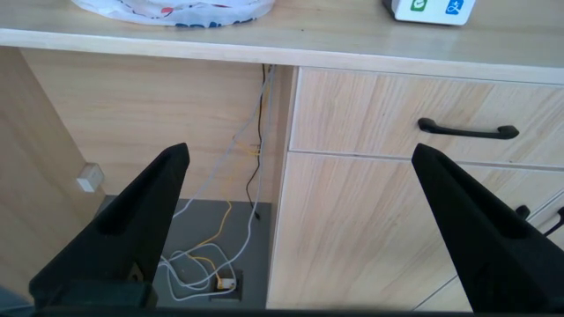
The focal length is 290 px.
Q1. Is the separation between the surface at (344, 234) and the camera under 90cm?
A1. Yes.

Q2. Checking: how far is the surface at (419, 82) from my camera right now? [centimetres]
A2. Around 33.0cm.

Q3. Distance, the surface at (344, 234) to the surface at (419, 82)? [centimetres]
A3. Around 34.1cm.

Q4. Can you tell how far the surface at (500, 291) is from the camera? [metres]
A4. Around 0.079m.

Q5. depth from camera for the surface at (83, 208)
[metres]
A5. Around 1.148m.

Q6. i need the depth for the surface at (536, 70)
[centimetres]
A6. Around 32.2cm.

